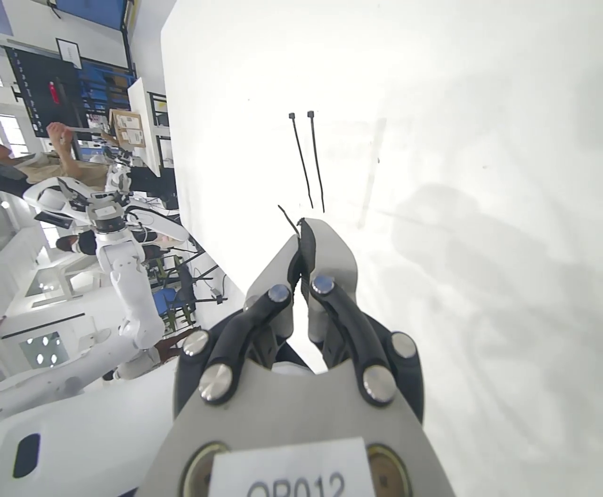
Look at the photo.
i need the depth for the point at (x=282, y=286)
Measure in cm.
Answer: 8.6
Q: distance between the point at (x=301, y=320) and the point at (x=390, y=104)? Measure in cm.
Answer: 28.2
How much distance separates the camera from the point at (x=203, y=340)? Measure in cm.
Answer: 7.1
